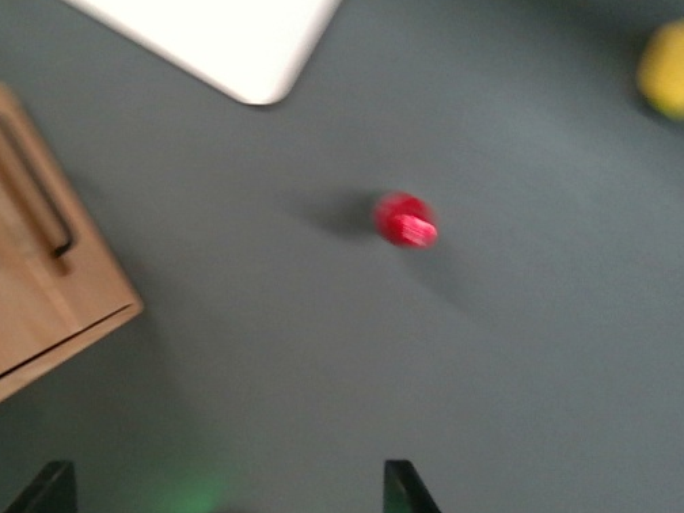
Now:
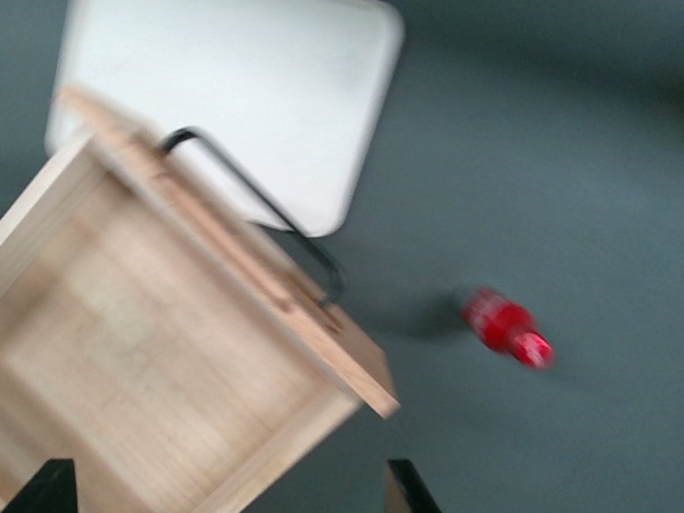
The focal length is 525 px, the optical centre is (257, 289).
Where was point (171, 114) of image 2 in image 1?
out of view
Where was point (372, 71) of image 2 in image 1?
out of view
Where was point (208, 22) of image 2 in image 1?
out of view
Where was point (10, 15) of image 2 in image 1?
out of view
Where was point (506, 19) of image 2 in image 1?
out of view
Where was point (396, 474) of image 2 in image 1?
on the gripper
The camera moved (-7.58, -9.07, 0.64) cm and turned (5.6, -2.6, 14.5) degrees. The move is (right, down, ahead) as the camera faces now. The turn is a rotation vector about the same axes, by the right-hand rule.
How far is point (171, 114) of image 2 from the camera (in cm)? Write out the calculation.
Same point in image 1: out of view, so can't triangulate
Depth ~ 63.4 cm
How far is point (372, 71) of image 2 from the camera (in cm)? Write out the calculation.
Same point in image 1: out of view, so can't triangulate
Depth ~ 59.3 cm
